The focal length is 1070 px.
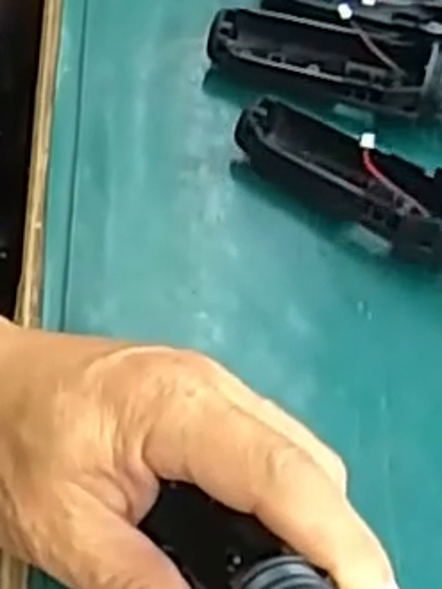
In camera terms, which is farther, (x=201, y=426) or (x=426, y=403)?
(x=426, y=403)

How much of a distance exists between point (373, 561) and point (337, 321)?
135 mm

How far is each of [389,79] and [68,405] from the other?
20.4 centimetres

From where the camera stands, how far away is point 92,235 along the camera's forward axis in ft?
1.319

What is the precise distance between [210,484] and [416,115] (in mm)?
203

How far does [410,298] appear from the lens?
40.4 centimetres

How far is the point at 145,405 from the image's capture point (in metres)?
0.284

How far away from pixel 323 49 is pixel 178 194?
84 millimetres

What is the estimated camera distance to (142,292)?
388 millimetres

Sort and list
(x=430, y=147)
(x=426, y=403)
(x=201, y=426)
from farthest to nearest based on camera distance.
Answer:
(x=430, y=147), (x=426, y=403), (x=201, y=426)

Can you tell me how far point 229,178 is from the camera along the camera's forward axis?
418mm

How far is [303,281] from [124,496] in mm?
136

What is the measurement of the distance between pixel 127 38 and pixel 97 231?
10.1 cm

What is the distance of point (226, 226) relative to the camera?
1.341 feet

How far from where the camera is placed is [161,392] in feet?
0.937

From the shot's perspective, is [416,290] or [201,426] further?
[416,290]

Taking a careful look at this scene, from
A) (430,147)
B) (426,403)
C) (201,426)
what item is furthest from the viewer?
(430,147)

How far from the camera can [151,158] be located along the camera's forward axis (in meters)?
0.420

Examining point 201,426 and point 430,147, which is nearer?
point 201,426

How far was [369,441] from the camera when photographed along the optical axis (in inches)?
14.65

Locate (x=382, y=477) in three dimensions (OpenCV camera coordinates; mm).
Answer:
(54, 61, 368)

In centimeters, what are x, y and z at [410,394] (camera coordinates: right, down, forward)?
(6.6, 3.5, 38.3)

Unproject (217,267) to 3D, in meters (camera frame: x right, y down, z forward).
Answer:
(-0.002, -0.010, 0.399)
